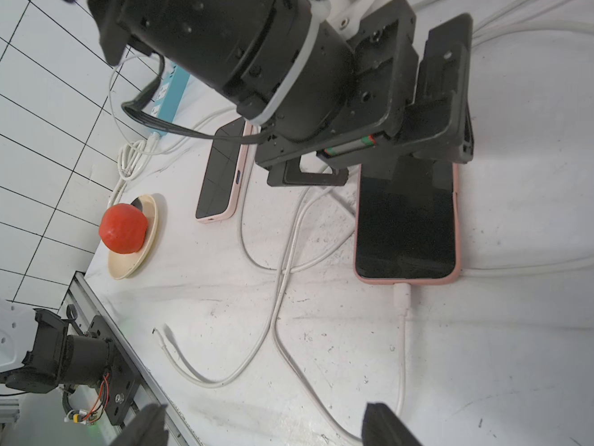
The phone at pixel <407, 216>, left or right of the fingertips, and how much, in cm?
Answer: About 10.5 cm to the right, I think.
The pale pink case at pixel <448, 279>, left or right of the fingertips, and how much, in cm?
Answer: About 12.0 cm to the right, I think.
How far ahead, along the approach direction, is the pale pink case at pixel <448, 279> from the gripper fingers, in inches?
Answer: Approx. 4.5 in.
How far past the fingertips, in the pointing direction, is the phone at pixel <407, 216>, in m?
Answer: It's 0.160 m.
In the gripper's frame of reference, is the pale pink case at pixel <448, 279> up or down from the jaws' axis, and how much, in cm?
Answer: Go 2.2 cm down.
